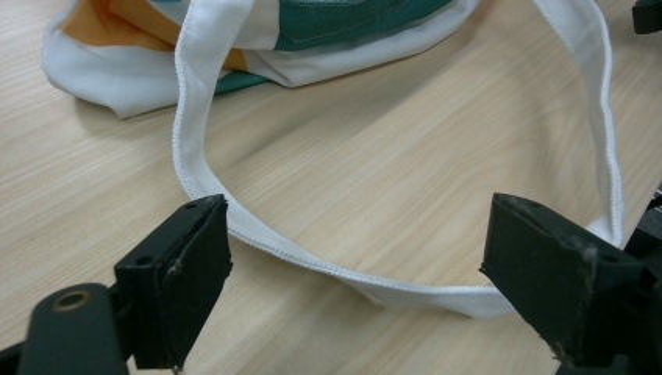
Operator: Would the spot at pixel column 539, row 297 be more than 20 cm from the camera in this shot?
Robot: No
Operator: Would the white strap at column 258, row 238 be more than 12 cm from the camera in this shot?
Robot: Yes
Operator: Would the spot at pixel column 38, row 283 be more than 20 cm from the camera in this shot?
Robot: No
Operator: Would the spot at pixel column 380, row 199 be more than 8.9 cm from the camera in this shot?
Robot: Yes
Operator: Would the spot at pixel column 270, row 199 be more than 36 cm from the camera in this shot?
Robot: No
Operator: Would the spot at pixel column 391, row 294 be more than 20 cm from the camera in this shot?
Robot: No
